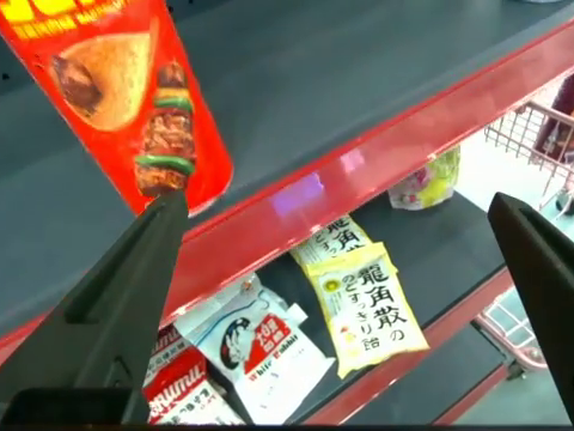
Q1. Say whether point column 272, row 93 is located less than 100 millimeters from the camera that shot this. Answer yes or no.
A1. no

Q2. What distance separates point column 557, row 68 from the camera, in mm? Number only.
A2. 286

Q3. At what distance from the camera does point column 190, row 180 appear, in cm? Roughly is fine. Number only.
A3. 21

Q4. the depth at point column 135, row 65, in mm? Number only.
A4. 162

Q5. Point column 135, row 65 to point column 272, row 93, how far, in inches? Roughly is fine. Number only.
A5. 5

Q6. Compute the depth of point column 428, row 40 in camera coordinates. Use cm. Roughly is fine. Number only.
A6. 29

